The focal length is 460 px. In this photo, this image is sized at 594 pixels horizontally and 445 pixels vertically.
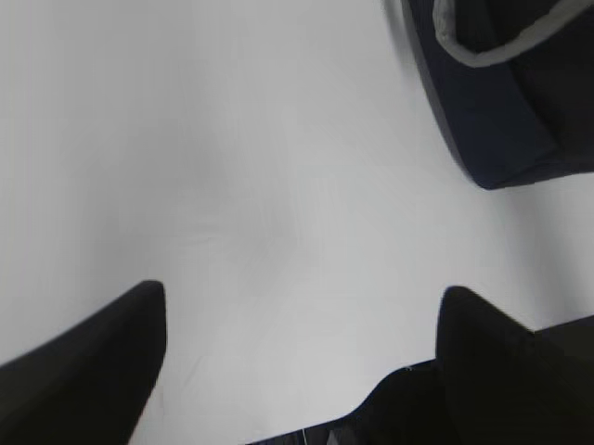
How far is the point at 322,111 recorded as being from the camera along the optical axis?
398 mm

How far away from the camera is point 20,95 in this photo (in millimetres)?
399

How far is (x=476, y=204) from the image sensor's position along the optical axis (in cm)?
38.5

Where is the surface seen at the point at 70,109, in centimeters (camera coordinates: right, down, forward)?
(-19.6, -8.4, 39.7)

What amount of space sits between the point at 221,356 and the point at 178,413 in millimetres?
53

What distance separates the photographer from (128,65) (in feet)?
1.322

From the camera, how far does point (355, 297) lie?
37.5 centimetres

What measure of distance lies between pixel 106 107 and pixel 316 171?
190 millimetres

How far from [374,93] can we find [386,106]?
0.051 ft

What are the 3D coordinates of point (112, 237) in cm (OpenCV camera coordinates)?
(-15.3, 2.5, 38.2)

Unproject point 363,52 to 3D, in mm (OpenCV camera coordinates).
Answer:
(59, -138, 406)

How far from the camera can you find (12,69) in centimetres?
40.2

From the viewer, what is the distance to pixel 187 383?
36.5 cm

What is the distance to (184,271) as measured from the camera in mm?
378

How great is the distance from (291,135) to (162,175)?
0.379 ft

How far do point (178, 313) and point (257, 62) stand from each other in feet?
0.741

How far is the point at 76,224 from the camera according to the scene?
0.383 metres

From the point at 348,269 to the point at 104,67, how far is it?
27.5 cm
